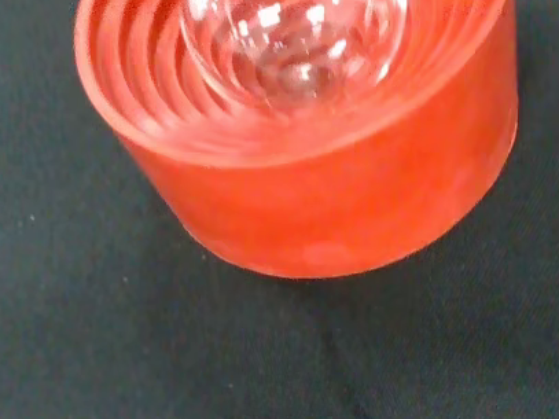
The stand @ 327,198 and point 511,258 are 4.9 cm apart.
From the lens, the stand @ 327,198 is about 16.5 cm away.
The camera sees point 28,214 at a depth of 22.6 cm.
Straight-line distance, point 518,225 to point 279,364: 6.2 cm.
